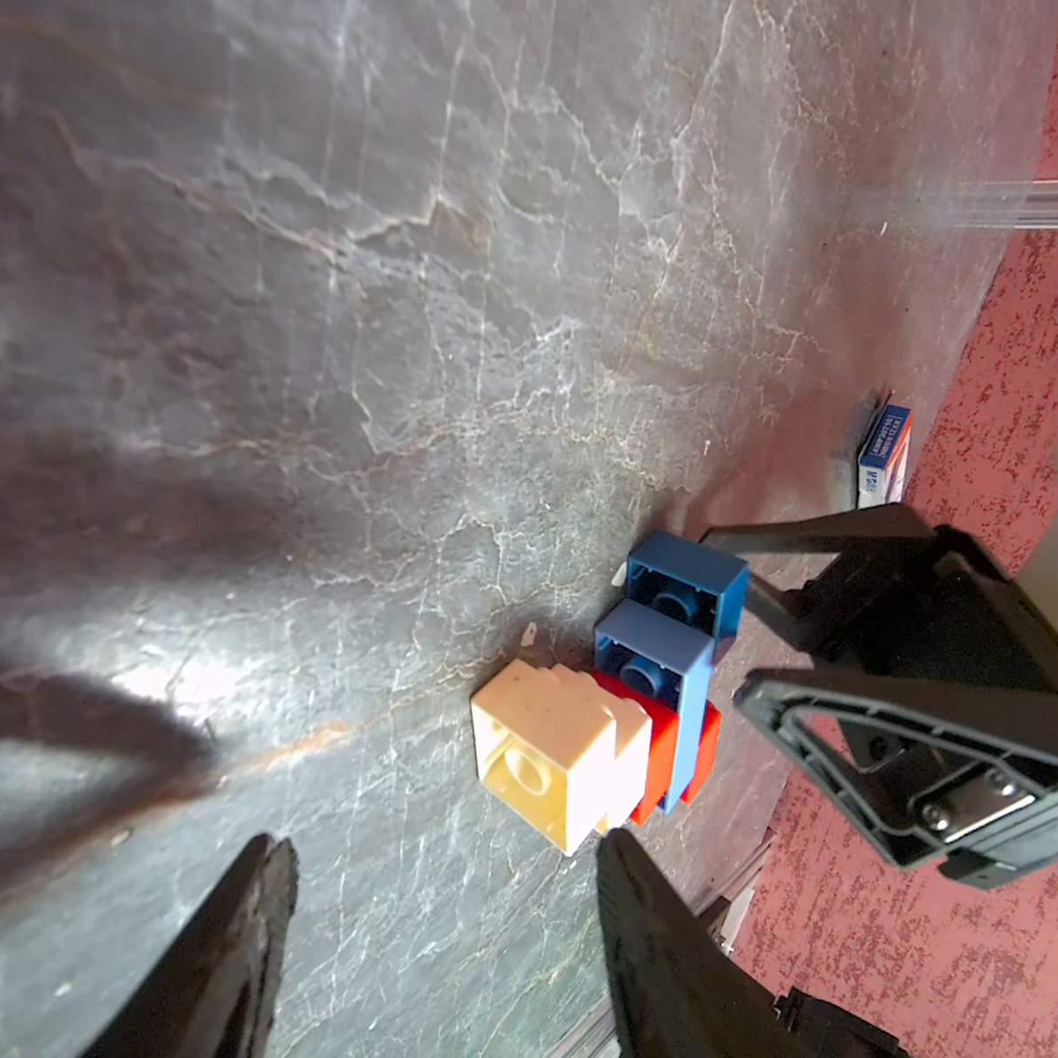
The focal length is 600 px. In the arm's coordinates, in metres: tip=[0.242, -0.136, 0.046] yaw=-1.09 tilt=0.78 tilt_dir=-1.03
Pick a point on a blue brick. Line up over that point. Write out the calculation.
Blue brick: at (685, 578)
Where the gripper would land: (314, 741)
Error right in the picture ~ 0.122 m
Error up in the picture ~ -0.006 m, after correcting for the viewing angle (in raw pixels, the point is above the landing spot)
Picture right, in the arm's axes = (cos(yaw), sin(yaw)) = (cos(-1.09), sin(-1.09)) = (0.462, -0.887)
Picture up, in the arm's axes = (-sin(yaw), cos(yaw)) = (0.887, 0.462)
Move = error right * picture right + error up * picture up = 0.122 * (0.462, -0.887) + (-0.006) * (0.887, 0.462) = (0.051, -0.111) m
Target = tip + move = (0.242, -0.136) + (0.051, -0.111) = (0.293, -0.247) m
Length of the move = sqrt(0.051**2 + (-0.111)**2) = 0.122 m
Lined up already (within 0.02 m)? 0.122 >= 0.02, so no
